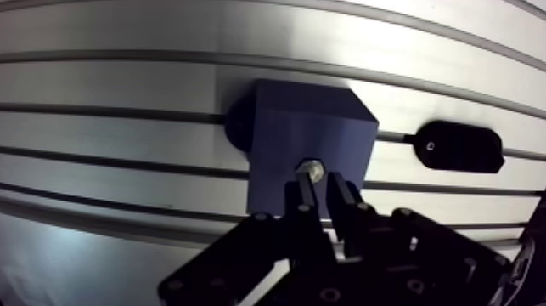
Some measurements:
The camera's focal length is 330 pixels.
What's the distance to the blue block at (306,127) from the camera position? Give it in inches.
7.4 inches
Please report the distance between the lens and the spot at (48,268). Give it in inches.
12.8 inches
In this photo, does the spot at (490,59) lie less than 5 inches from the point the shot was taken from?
No
